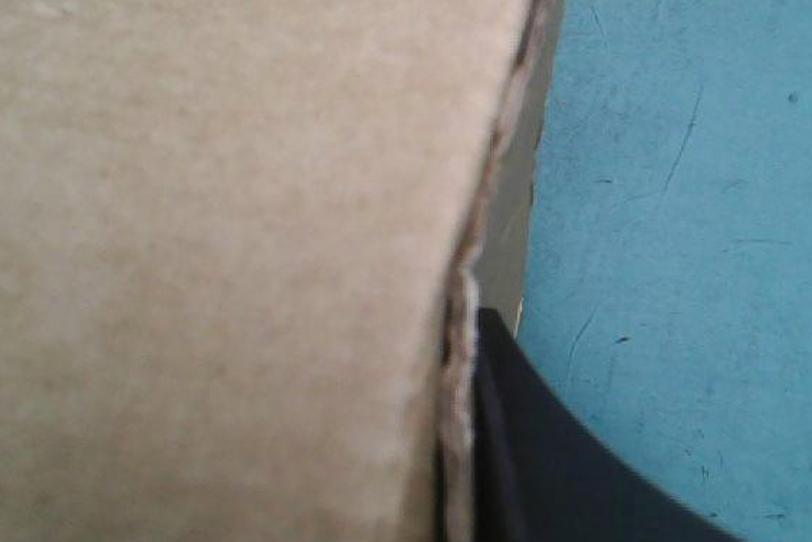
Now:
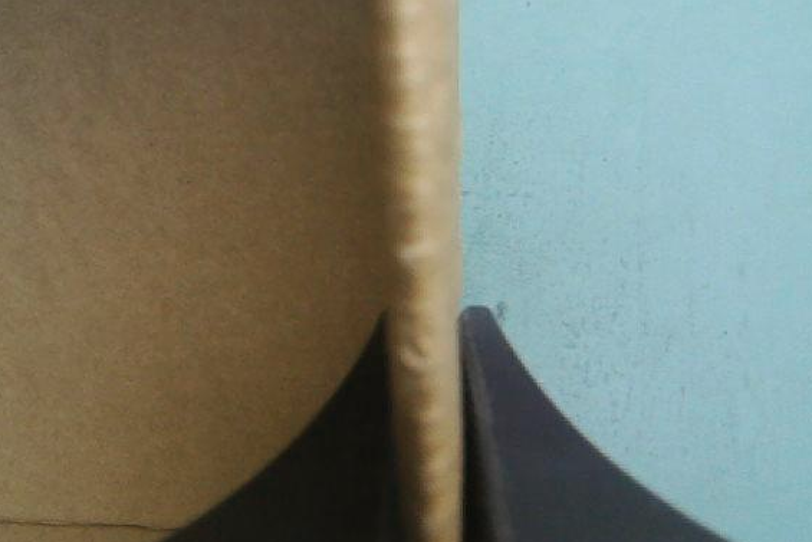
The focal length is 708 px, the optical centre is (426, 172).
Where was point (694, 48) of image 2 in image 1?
out of view
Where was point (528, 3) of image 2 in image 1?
out of view
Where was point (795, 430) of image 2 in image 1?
out of view
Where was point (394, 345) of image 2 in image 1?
on the gripper
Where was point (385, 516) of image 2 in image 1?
on the gripper
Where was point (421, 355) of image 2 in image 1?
moved
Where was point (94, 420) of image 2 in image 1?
out of view
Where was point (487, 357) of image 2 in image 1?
on the gripper
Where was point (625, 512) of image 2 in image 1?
on the gripper
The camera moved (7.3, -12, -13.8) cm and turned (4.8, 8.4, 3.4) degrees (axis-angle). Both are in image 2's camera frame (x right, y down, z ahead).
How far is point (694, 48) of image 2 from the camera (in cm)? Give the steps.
In image 1: out of view, so can't triangulate
Depth ~ 48.1 cm
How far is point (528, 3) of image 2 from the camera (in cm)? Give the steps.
In image 1: out of view, so can't triangulate
Depth ~ 49.4 cm
